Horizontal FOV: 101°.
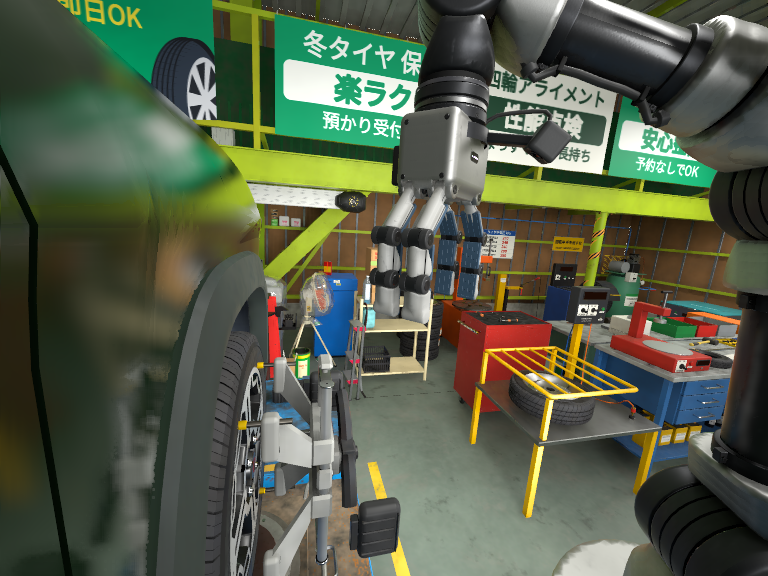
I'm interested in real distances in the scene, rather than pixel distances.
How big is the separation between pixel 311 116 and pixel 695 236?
258.84 inches

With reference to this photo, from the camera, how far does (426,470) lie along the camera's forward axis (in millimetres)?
2371

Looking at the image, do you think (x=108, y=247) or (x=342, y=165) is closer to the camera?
(x=108, y=247)

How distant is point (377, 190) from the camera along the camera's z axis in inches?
133.49

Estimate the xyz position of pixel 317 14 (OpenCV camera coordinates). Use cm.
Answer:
(-88.6, -364.3, 423.6)

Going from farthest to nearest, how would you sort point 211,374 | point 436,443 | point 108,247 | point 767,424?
point 436,443
point 211,374
point 767,424
point 108,247

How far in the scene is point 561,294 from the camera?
531.3 centimetres

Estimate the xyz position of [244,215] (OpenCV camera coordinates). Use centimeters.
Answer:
(-29.2, -15.2, 66.5)

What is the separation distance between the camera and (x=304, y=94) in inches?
119.34

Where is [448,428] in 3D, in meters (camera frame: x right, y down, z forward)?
(0.585, 1.275, 2.885)

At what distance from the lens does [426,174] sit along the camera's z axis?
9.96 inches

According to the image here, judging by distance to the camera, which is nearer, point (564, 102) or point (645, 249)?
point (564, 102)

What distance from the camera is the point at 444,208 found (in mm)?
246

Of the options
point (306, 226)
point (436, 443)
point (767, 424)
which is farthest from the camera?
point (306, 226)

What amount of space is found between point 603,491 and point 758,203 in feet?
9.288

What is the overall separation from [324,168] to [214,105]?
108.8cm

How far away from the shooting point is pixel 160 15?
2.660m

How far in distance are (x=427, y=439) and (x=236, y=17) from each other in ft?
17.922

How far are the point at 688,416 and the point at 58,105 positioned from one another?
11.162 feet

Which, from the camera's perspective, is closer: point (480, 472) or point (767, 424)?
point (767, 424)

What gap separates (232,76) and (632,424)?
4820mm

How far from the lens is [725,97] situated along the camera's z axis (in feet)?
0.745

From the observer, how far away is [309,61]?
298.6 centimetres
